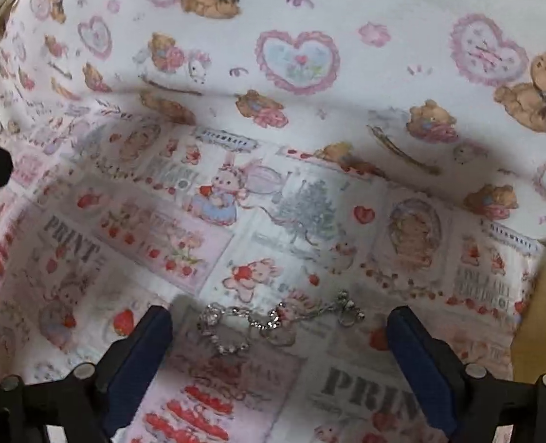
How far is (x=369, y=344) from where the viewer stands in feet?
0.354

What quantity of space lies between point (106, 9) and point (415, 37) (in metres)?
0.153

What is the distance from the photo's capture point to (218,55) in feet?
0.397

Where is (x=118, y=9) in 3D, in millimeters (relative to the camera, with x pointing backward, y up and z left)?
(-112, 112, 82)

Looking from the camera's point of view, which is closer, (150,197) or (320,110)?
(320,110)

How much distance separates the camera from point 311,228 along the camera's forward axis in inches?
5.39

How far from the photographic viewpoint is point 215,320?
117 mm

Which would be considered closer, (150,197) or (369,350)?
(369,350)

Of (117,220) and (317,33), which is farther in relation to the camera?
(117,220)

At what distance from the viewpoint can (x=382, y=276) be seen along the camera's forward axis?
122 mm

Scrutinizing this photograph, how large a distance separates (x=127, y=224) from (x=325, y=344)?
11.2 cm

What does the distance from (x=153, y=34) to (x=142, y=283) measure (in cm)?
12.3

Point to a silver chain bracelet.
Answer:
(273, 321)

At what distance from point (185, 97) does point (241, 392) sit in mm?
158

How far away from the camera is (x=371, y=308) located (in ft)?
0.379

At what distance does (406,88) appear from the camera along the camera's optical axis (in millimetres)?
97

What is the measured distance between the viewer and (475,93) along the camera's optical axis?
0.271 ft

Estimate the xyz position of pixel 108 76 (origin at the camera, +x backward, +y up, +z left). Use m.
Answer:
(-0.160, 0.098, 0.110)
